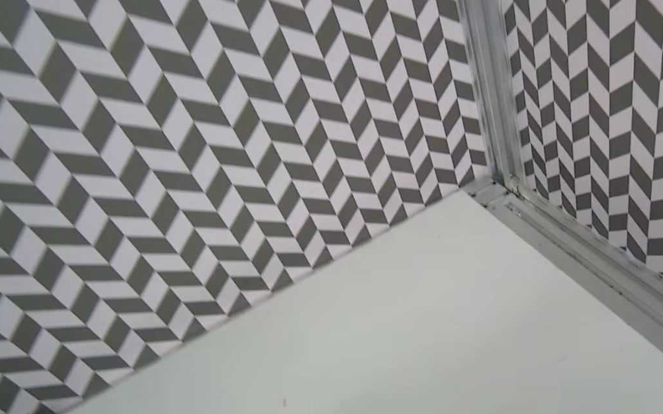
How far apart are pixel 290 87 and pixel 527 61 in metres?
0.25

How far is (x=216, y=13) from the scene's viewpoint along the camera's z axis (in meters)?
0.42

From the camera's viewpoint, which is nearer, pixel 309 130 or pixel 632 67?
pixel 632 67

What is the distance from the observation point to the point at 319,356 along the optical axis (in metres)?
0.39

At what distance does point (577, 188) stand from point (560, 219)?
0.121ft

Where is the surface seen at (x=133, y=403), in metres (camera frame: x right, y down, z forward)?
(-0.181, 0.177, 0.451)

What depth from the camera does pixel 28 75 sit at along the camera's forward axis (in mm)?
402

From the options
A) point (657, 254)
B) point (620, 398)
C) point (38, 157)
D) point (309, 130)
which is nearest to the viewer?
point (620, 398)

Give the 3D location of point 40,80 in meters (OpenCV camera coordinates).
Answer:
(-0.210, -0.085, 0.405)

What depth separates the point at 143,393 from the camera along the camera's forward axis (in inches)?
17.98

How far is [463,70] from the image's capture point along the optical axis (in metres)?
0.50

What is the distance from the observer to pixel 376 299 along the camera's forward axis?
0.41 meters

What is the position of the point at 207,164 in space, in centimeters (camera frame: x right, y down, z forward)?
(-11.1, -3.4, 46.2)

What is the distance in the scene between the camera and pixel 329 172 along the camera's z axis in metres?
0.50

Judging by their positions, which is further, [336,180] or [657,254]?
[336,180]

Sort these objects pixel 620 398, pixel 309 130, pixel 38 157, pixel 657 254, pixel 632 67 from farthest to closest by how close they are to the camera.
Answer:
pixel 309 130 → pixel 38 157 → pixel 657 254 → pixel 632 67 → pixel 620 398

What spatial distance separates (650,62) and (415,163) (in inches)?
10.50

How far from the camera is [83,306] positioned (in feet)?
1.57

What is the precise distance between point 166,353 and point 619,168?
50.2 centimetres

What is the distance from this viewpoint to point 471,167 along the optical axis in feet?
1.77

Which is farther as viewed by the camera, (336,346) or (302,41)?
(302,41)

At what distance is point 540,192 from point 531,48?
165 millimetres

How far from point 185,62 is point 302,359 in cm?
26.0
